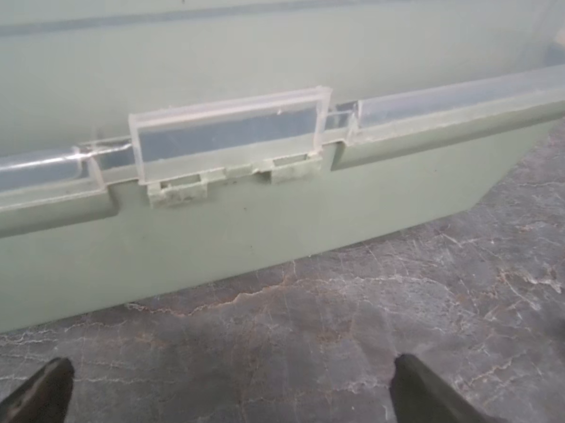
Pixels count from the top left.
The straight-line distance between the box at x=214, y=237 and the surface at x=277, y=86 is 7.2 cm.
From the surface at x=252, y=384 to the surface at x=431, y=276 it is 13.7 cm.
Relative to the camera, the box at x=214, y=237 sits at a depth of 15.3 cm.
